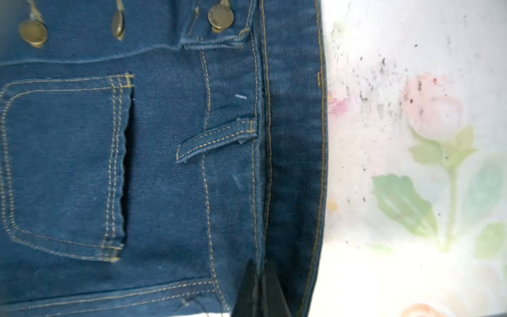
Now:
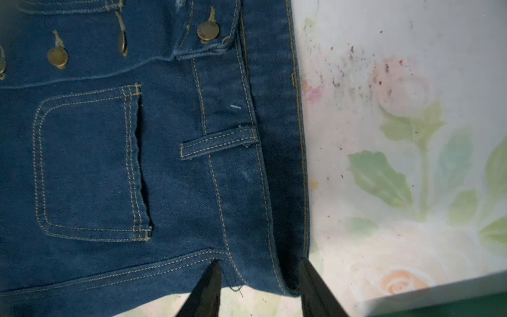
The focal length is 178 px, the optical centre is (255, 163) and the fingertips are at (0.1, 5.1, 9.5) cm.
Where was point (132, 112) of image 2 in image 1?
[123, 108]
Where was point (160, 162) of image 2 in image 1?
[156, 167]
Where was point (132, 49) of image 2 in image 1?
[131, 33]
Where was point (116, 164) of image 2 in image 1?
[97, 166]
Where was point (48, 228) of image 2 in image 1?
[15, 233]
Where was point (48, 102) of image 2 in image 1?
[16, 86]
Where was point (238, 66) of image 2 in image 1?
[253, 60]
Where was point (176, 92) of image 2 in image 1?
[183, 88]
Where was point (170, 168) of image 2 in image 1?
[166, 173]
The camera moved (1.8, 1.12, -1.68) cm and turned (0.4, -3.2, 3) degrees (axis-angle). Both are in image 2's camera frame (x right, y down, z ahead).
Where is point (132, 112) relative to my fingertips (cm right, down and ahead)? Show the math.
Match in image 1: (123, 108)
Lens distortion: small
Corrected for the turn = (123, 108) rotated by (-0.4, 3.2, -3) degrees = (136, 118)
Parallax in y = 118 − 112 = 6 px, too small to triangulate
Estimated depth ≈ 15.2 cm
Right of the camera ≈ -10.5 cm
Down from the camera ≈ -4.0 cm
From the fingertips = (right, down, depth) − fingertips = (-10.5, -4.0, 15.2) − (0.1, 5.1, 9.5) = (-10.6, -9.1, 5.7) cm
Would the fingertips close on that exact spot? no
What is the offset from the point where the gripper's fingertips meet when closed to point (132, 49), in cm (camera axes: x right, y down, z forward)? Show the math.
Match in image 1: (131, 33)
Lens distortion: small
Corrected for the turn = (131, 33) rotated by (-0.4, 3.2, -3) degrees = (140, 46)
Parallax in x = 140 − 132 = 8 px, too small to triangulate
Estimated depth ≈ 15.1 cm
Right of the camera ≈ -10.5 cm
Down from the camera ≈ -9.0 cm
From the fingertips = (right, down, depth) − fingertips = (-10.5, -9.0, 15.1) − (0.1, 5.1, 9.5) = (-10.6, -14.1, 5.6) cm
Would the fingertips close on that exact spot? no
